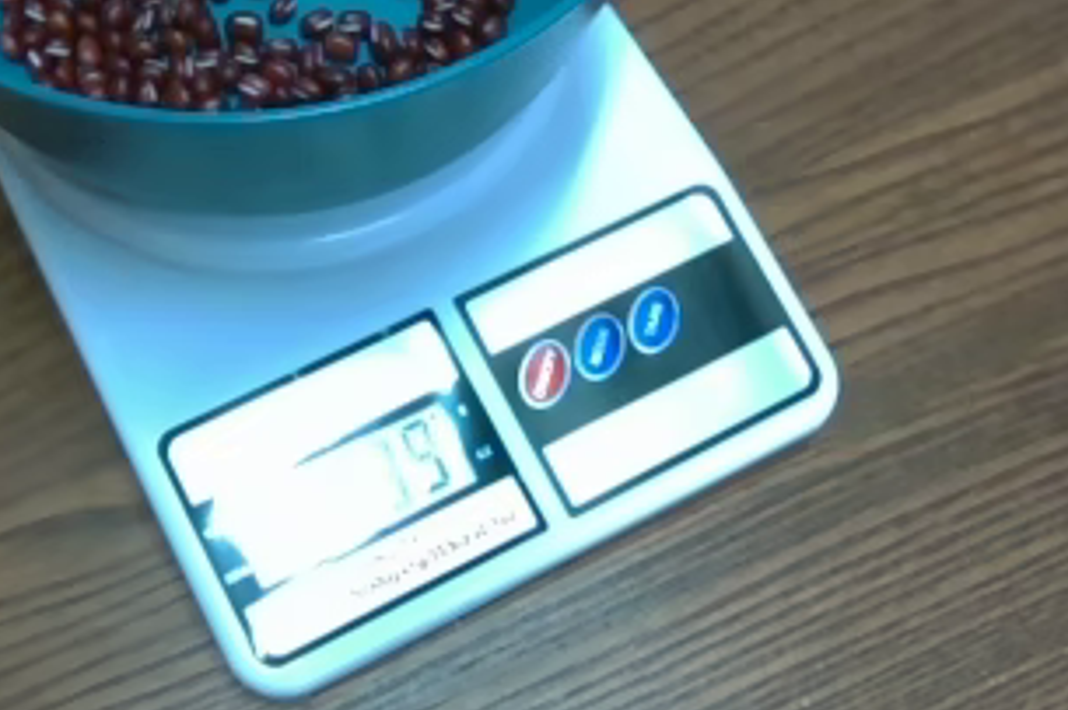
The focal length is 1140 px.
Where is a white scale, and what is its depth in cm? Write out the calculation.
Location: (428, 379)
Opposite edges: (115, 419), (694, 129)
Size in pixels = √((694 - 115)² + (419 - 129)²) = 648 px
Real size ≈ 15.0 cm
Distance = focal length × real size / size in pixels = 1140 × 15.0 / 648 = 26.4 cm
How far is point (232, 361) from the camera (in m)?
0.249
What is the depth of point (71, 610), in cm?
25.5
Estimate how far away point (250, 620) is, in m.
0.238
